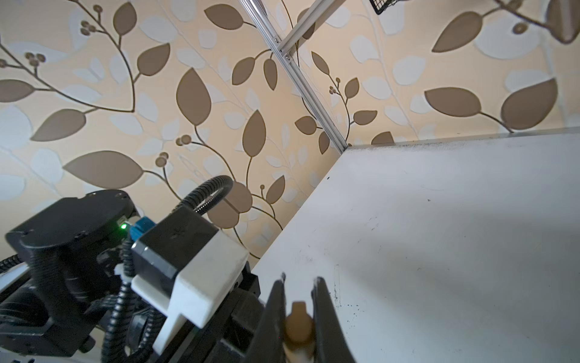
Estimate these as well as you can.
Query: Estimate the true distance between pixel (377,226) and pixel (300,161).
Result: 42.1 cm
Query: From the camera, how far is pixel (117,118)?
Result: 53.9 cm
Query: Out of pixel (386,237) and pixel (347,232), which is closer in?
Result: pixel (386,237)
Query: Could you estimate how far pixel (253,12) is from the camera?
Result: 67.1 cm
